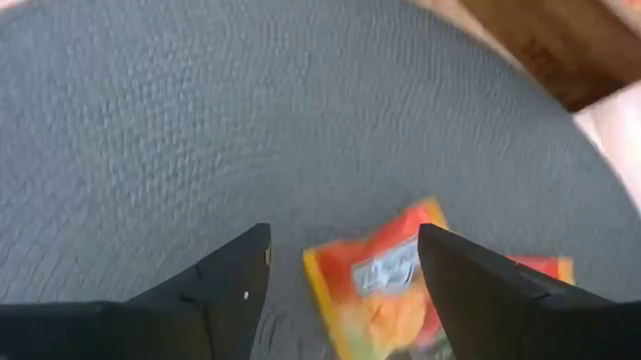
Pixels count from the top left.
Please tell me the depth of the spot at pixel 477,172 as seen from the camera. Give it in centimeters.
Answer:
16.0 centimeters
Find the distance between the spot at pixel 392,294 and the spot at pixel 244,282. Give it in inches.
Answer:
2.8 inches
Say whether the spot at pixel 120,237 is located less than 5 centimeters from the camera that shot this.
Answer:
No
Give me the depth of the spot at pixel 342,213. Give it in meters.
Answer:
0.139 meters
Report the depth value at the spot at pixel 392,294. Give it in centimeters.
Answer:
12.7 centimeters
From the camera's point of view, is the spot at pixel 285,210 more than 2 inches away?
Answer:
Yes
